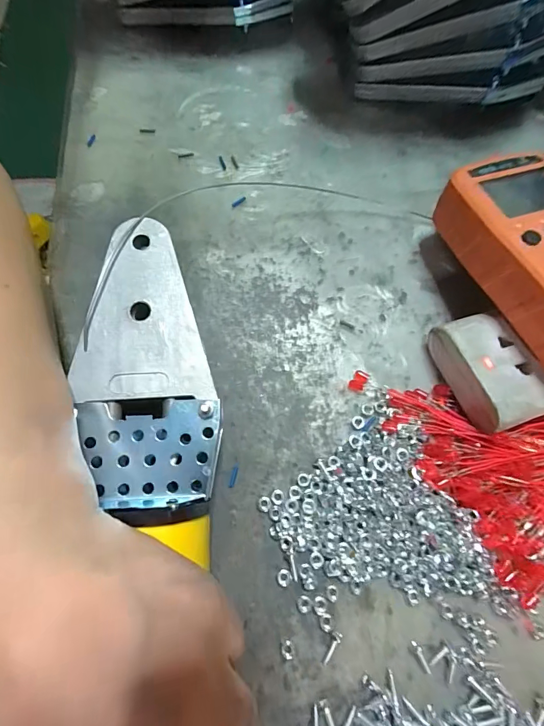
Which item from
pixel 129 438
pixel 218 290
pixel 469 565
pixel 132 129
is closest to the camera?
pixel 129 438

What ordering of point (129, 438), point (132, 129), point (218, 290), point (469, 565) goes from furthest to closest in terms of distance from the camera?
point (132, 129) > point (218, 290) > point (469, 565) > point (129, 438)

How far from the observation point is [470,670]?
0.175 metres

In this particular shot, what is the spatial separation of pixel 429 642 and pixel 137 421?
17.3 cm

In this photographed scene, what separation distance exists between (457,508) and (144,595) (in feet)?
0.497

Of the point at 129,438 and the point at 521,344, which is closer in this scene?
the point at 129,438

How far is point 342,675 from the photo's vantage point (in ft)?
0.566

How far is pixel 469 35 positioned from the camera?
232mm

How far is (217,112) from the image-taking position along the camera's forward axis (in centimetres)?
26.7

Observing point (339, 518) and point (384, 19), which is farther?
point (384, 19)

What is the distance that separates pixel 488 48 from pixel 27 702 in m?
0.370

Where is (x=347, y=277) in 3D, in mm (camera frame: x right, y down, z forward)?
(48, -54, 236)

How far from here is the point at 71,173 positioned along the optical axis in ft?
0.801

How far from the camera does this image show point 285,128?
268 millimetres

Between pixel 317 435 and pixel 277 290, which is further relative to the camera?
pixel 277 290

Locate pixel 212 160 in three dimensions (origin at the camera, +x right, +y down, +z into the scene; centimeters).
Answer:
(-4.1, -13.8, 25.5)

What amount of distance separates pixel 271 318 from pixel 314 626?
0.523 feet

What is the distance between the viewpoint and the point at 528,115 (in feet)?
0.922

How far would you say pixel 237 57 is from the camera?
0.944ft

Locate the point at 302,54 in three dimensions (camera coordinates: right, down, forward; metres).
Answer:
(0.024, -0.241, 0.292)

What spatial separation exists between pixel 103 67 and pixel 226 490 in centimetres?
30.6

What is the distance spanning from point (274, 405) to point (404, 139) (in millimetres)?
218

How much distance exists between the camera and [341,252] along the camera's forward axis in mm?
240
